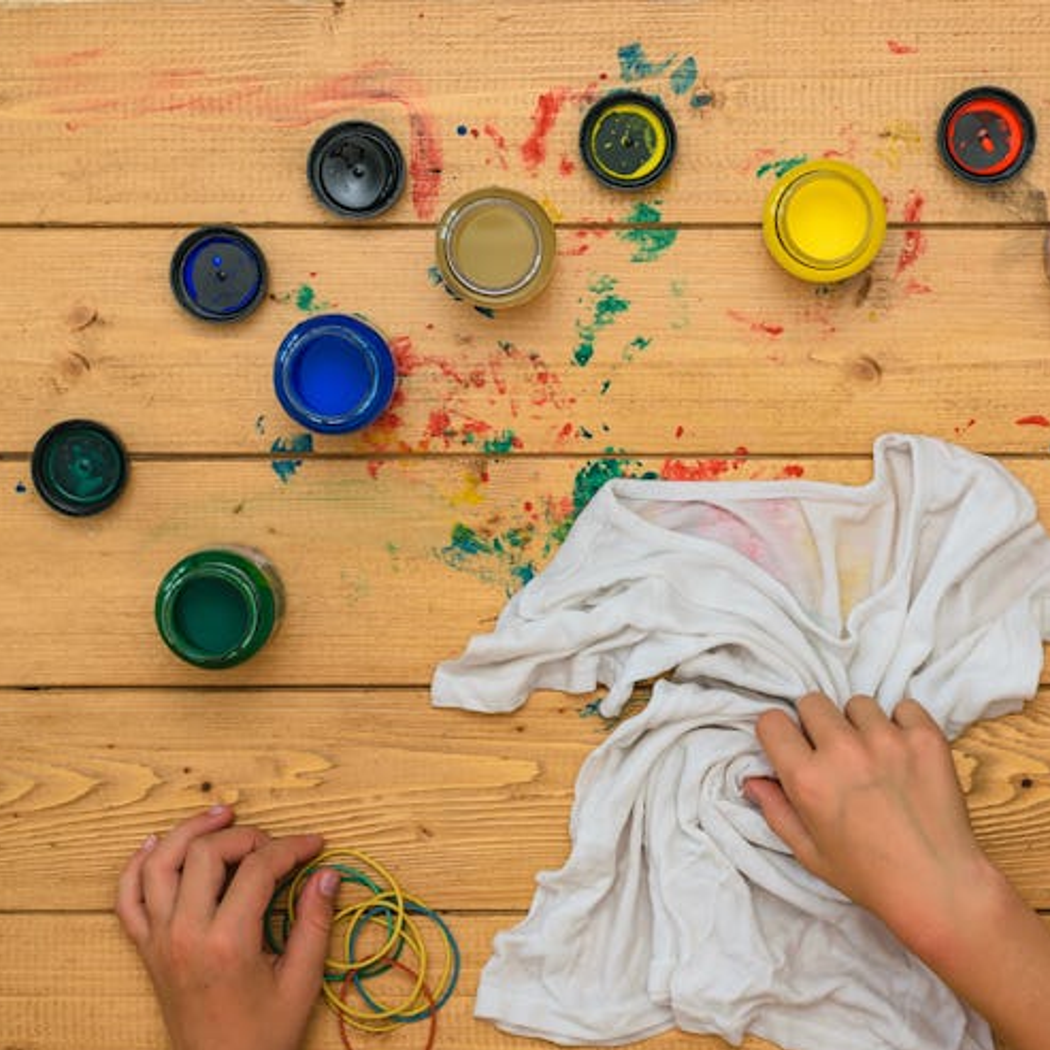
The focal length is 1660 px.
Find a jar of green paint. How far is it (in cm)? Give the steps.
Position in the image: (218, 605)
Edge pixels: (165, 640), (273, 571)
Apparent span = sqrt((273 - 165)^2 + (640 - 571)^2) = 128 px
Real span: about 4.8 cm
Depth = focal length * real span / apparent span = 1660 * 4.8 / 128 = 62.2 cm
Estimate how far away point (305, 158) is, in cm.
65.3
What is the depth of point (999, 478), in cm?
64.2
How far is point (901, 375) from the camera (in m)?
0.65
